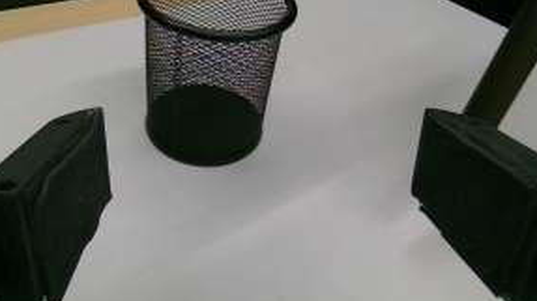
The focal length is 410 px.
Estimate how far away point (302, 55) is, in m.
0.384
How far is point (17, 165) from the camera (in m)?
0.075
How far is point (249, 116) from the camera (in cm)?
25.2
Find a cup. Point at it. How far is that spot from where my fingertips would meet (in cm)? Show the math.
Where the fingertips would meet: pixel (272, 138), depth ≈ 11.2 cm
Cup: pixel (219, 12), depth ≈ 26.4 cm
Forward = object depth - fingertip depth = 26.4 - 11.2 = 15.2 cm
Right of the fingertips ≈ -2.0 cm
Down from the fingertips ≈ -7.9 cm
Distance = sqrt(forward^2 + right^2 + down^2) = sqrt(15.2^2 + (-2.0)^2 + (-7.9)^2) = 17.2 cm
